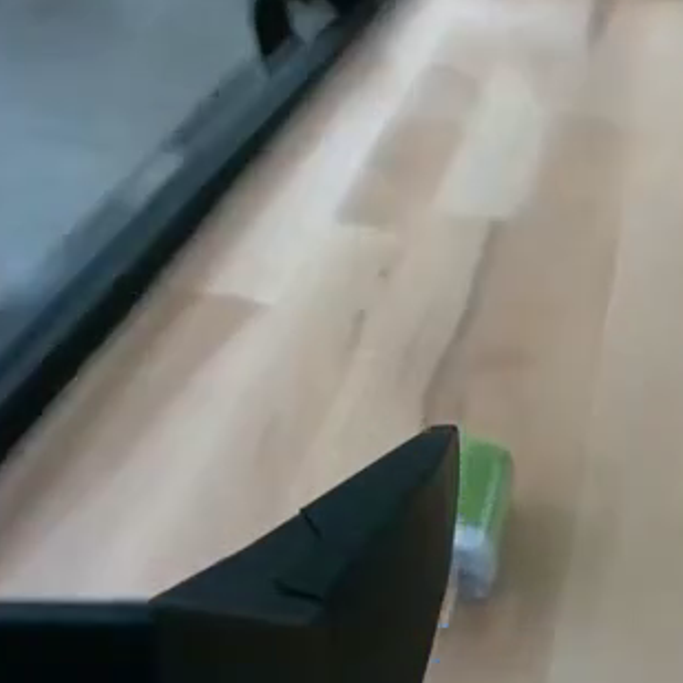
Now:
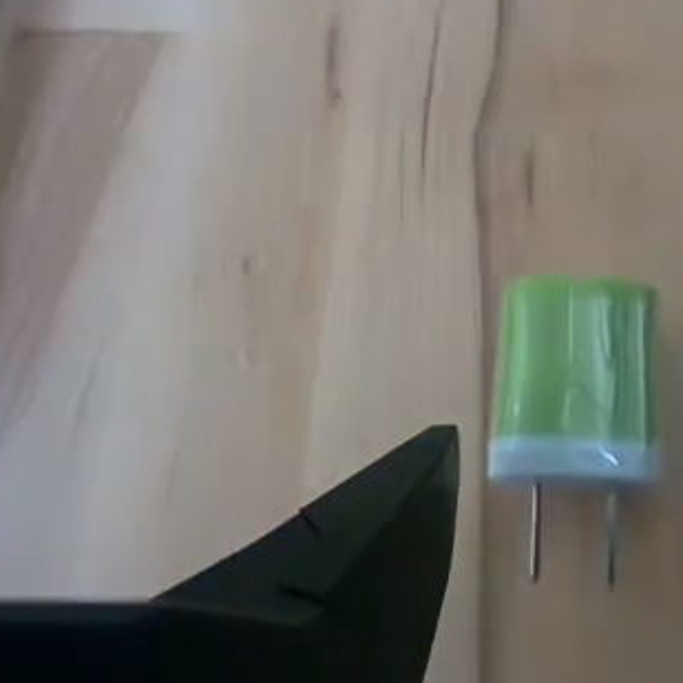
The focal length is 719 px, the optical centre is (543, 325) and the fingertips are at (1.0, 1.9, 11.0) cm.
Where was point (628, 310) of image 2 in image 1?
[488, 466]
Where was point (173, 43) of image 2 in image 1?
[263, 308]
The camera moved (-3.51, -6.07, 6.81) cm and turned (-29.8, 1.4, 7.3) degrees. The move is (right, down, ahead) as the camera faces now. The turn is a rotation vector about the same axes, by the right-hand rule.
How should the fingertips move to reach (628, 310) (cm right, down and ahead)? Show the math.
Same point in image 1: (488, 466)
Lens distortion: small
Corrected for the turn = (488, 466) rotated by (29.8, -1.4, -7.3) degrees = (462, 90)
Shift in y = 90 − 310 = -220 px
Pixels from centre = 90 − 325 = -235 px
Depth = (focal length × move down − pixels from centre × move ahead) ÷ shift = (719 × (-6.07) − (-235) × 6.81) ÷ (-220) = (-4364.33 − (-1600.35)) ÷ (-220) = -2763.98 ÷ (-220) = 12.6 cm
Right of the camera = (x − centre x) × depth ÷ focal length = (628 − 543) × 12.6 ÷ 719 = 1.5 cm
Down from the camera = (y − centre y) × depth ÷ focal length = (310 − 325) × 12.6 ÷ 719 = -0.3 cm
From the fingertips = (right, down, depth) − fingertips = (1.5, -0.3, 12.6) − (1.0, 1.9, 11.0) = (0.5, -2.2, 1.6) cm
Between the fingers? no
